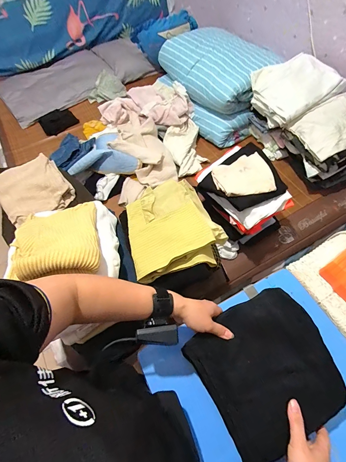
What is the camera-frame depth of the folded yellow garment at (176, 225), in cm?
64.9
